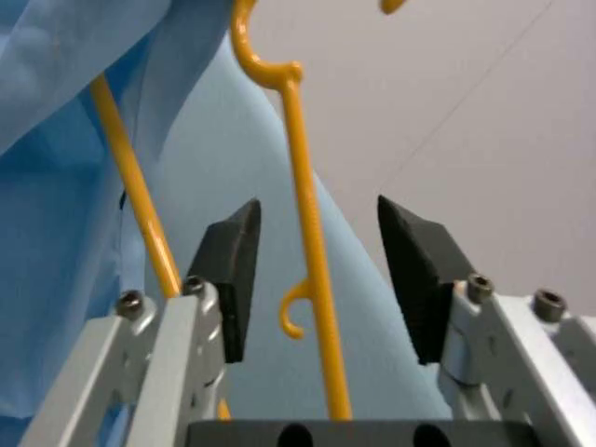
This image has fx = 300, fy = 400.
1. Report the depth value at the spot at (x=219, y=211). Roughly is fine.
0.60 m.
